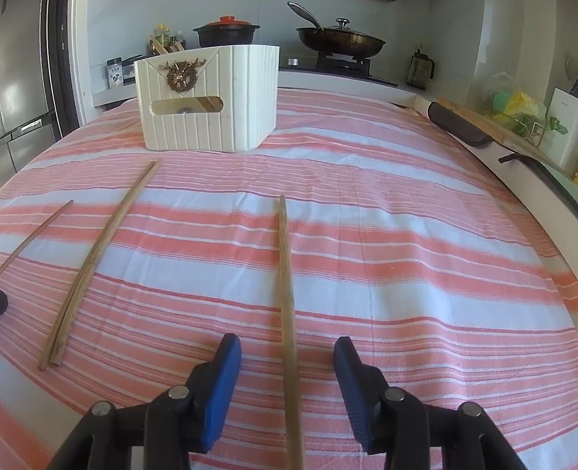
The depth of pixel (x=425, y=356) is 4.5 inches.
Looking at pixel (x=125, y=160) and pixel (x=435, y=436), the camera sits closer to pixel (x=435, y=436).
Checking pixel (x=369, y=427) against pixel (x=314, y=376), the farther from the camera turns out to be pixel (x=314, y=376).
